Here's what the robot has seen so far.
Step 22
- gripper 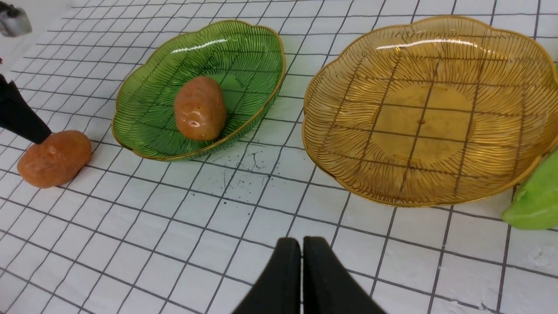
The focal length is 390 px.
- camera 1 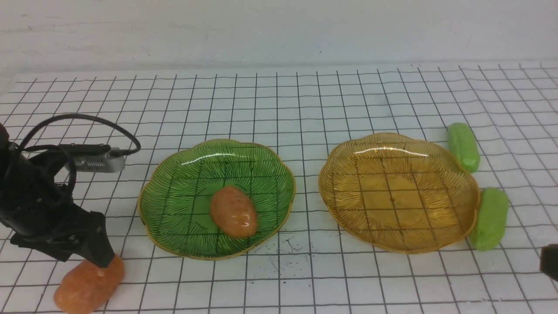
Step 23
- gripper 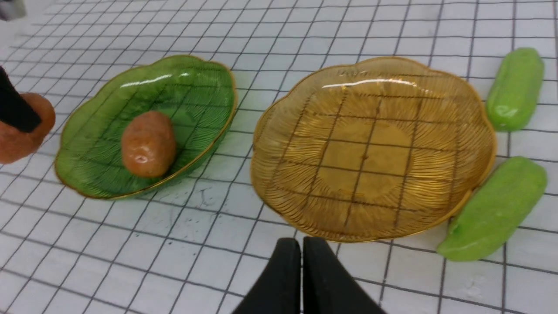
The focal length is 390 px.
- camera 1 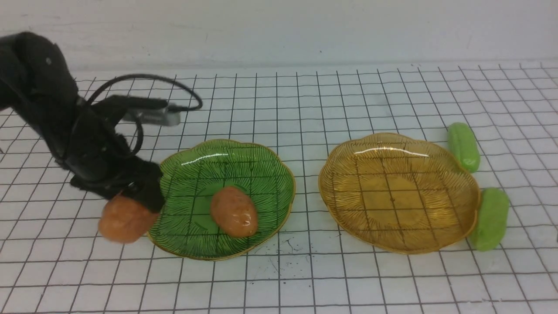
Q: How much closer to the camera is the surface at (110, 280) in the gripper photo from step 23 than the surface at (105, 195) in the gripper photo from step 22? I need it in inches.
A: 3.4 inches
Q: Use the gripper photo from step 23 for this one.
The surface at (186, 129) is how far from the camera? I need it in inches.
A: 21.6 inches
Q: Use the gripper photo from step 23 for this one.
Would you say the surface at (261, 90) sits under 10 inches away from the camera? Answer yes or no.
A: no
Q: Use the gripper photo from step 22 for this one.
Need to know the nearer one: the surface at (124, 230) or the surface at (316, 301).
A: the surface at (316, 301)
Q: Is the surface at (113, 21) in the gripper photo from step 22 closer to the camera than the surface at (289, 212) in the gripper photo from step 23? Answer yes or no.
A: no
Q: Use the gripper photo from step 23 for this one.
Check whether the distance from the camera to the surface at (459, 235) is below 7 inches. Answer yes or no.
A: no
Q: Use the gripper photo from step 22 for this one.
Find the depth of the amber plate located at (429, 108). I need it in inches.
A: 16.9 inches
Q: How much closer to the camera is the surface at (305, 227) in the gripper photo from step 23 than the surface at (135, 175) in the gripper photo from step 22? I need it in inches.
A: 5.3 inches
